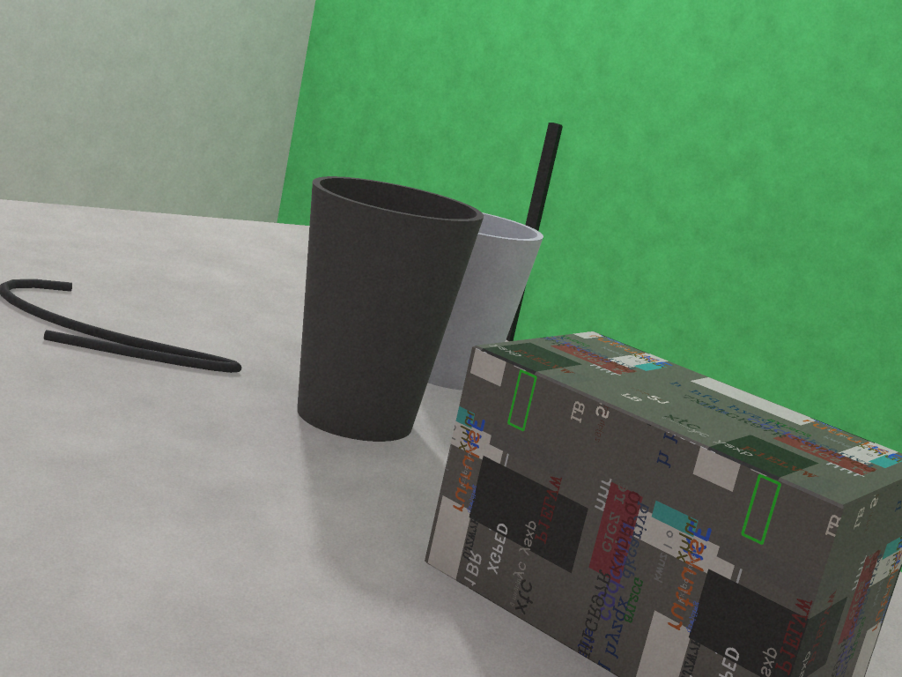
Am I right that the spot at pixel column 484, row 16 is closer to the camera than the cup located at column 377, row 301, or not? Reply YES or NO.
NO.
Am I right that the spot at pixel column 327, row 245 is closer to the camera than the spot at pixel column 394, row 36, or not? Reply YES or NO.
YES.
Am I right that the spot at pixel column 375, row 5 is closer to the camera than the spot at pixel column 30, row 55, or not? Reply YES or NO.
NO.
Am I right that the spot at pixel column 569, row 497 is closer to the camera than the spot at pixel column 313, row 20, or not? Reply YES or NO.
YES.
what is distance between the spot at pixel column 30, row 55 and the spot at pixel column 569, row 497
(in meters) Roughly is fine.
Estimated: 3.2 m.
